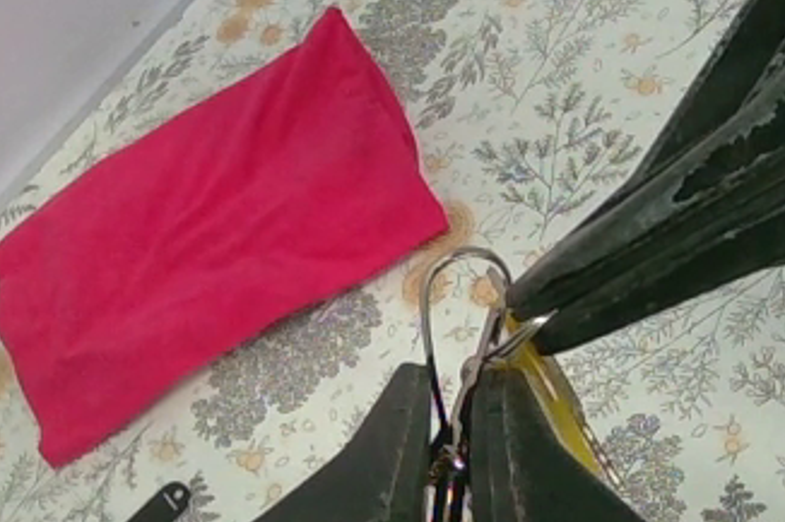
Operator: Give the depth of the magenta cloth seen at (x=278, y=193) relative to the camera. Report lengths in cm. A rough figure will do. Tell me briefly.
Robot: Looking through the camera, the magenta cloth seen at (x=278, y=193) is about 61 cm away.
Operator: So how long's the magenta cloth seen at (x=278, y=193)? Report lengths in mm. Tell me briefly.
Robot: In real life, the magenta cloth seen at (x=278, y=193) is about 295 mm long.
